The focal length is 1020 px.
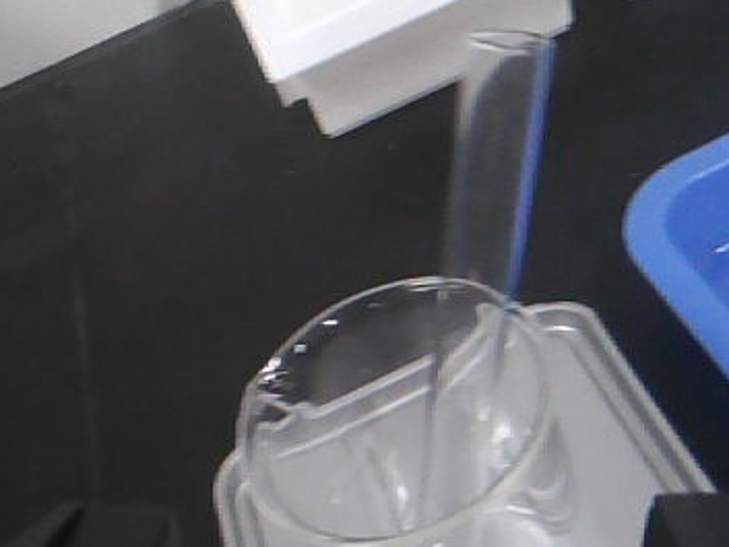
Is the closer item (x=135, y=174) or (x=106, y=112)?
(x=135, y=174)

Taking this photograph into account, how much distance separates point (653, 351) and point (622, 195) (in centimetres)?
8.4

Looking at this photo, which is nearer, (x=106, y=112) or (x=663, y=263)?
(x=663, y=263)

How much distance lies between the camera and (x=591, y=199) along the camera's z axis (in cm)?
40.6

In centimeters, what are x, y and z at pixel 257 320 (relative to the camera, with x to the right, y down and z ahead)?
(-4.4, 2.0, 42.5)

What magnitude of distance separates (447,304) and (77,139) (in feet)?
1.262

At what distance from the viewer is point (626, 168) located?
414 millimetres

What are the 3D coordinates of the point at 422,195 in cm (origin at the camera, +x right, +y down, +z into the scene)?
(2.5, -3.4, 44.6)

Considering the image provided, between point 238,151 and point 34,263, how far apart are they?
114 mm

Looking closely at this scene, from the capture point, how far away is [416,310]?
0.856 feet

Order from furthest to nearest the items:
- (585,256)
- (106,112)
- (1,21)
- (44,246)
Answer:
(1,21)
(106,112)
(44,246)
(585,256)

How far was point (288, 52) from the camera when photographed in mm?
442

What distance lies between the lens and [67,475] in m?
0.398

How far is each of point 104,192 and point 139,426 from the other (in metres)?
0.173

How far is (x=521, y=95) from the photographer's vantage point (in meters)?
0.219

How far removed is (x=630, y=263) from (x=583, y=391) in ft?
0.207

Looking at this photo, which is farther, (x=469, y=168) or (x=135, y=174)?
(x=135, y=174)

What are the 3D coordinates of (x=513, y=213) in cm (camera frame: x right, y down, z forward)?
(3.5, -1.4, 23.7)

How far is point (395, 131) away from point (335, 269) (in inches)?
3.53

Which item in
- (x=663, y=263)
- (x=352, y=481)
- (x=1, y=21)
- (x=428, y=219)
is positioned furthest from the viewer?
(x=1, y=21)

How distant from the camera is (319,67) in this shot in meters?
0.441

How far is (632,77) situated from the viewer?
0.455m

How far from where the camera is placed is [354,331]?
264mm
